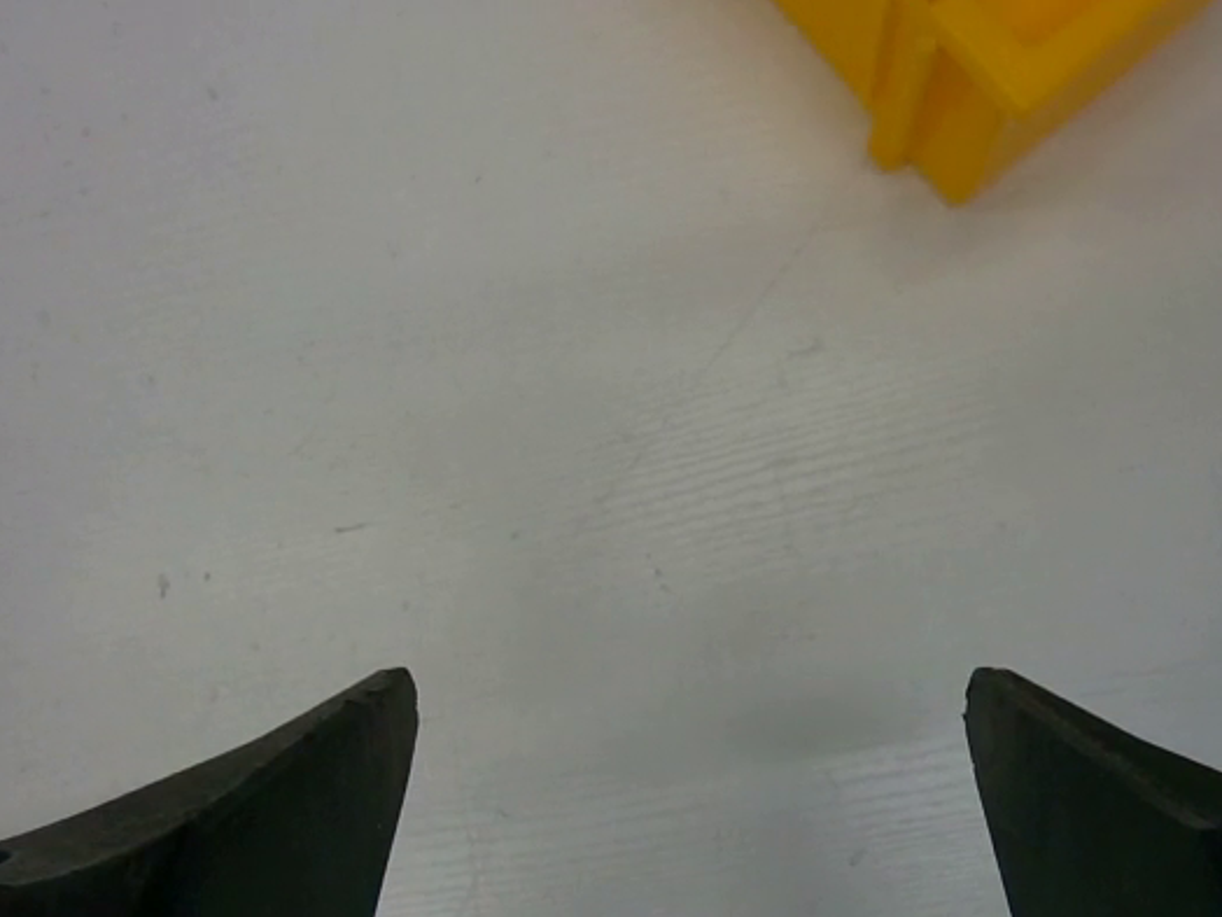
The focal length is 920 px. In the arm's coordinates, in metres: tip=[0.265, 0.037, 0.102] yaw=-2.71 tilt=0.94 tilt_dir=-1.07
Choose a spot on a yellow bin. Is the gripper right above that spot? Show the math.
Yellow bin: at (968, 75)
Going straight down, the gripper lands at: (736, 649)
Gap right in the image ≈ 0.055 m
Gap up in the image ≈ 0.129 m
Image right, in the arm's axes = (cos(yaw), sin(yaw)) = (cos(-2.71), sin(-2.71)) = (-0.908, -0.418)
Image up, in the arm's axes = (-sin(yaw), cos(yaw)) = (0.418, -0.908)
Move = gap right × image right + gap up × image up = 0.055 × (-0.908, -0.418) + 0.129 × (0.418, -0.908) = (0.004, -0.140) m
Goal = tip + move = (0.265, 0.037) + (0.004, -0.140) = (0.269, -0.103) m
Length of the move = √(0.004² + (-0.140)²) = 0.140 m
Lined up (within 0.02 m)? 0.140 ≥ 0.02, so no
